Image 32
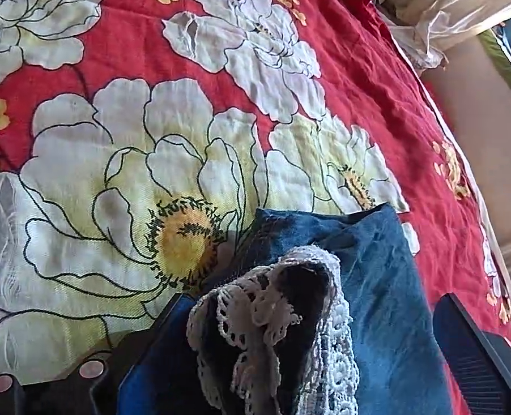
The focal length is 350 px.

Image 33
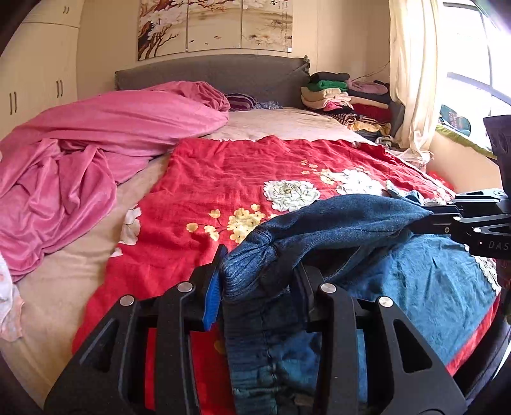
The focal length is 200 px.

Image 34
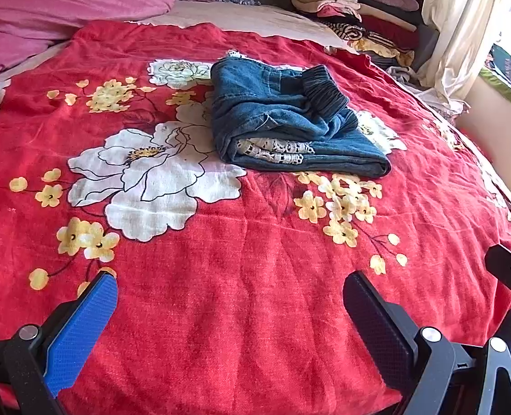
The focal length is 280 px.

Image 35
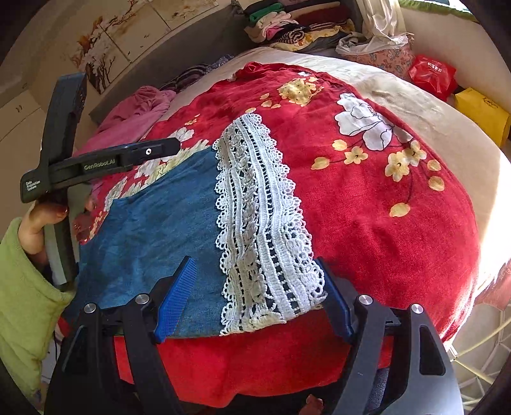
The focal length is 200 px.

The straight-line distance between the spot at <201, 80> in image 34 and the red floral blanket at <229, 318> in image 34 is 31.2 cm.
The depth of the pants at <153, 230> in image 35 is 20.7 cm.
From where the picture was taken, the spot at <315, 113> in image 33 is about 149.9 cm away.
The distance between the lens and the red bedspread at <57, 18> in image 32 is 14.0 cm.
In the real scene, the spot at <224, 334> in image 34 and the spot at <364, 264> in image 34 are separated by 11.7 cm, point to point.
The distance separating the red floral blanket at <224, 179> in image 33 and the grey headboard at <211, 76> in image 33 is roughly 178.2 cm.
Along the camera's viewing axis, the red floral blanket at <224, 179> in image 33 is 42.6 cm out.
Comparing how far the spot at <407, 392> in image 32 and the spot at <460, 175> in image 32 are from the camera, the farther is the spot at <460, 175> in image 32.
